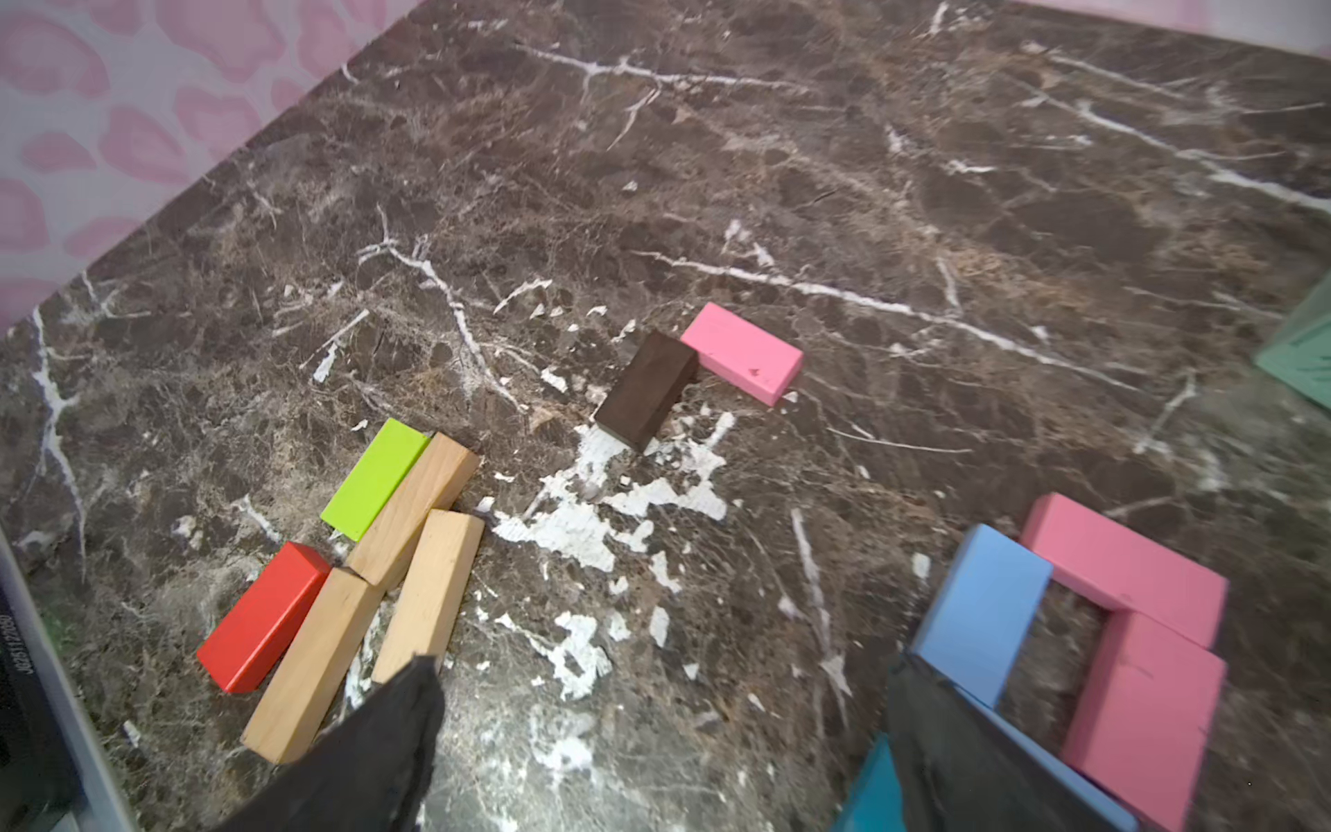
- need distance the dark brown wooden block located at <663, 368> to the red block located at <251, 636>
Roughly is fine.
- about 24 cm
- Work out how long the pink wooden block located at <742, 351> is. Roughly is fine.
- about 6 cm
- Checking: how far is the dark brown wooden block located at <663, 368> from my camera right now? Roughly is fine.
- about 25 cm
